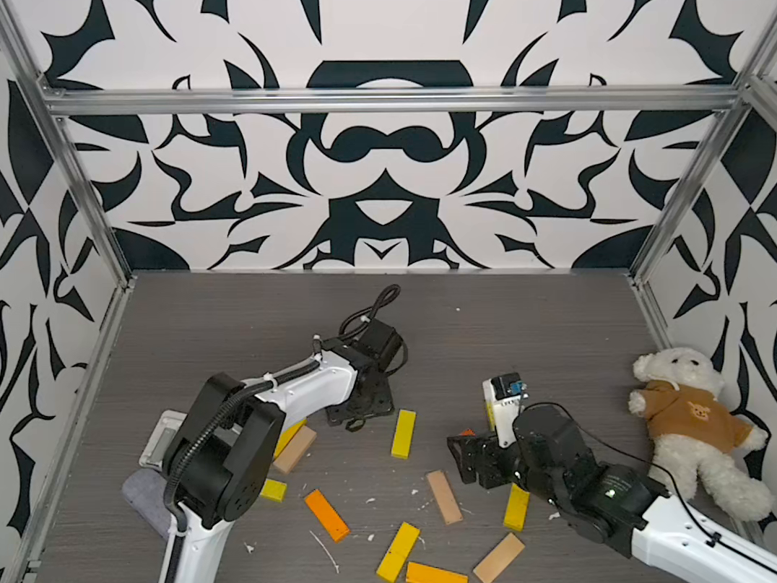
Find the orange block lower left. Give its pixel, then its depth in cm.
(318, 502), 89.6 cm
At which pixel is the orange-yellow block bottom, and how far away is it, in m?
(448, 581), 0.819 m
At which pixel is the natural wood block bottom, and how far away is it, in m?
(491, 568), 0.829 m
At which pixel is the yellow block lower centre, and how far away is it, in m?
(406, 535), 0.863 m
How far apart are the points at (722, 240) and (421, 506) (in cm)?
73.9
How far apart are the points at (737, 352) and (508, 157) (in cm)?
54.2
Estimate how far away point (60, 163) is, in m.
1.012
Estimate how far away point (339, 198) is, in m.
1.130
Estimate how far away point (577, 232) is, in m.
1.200
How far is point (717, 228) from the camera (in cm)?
102.8
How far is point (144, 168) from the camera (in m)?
1.066
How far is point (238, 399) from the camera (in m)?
0.582
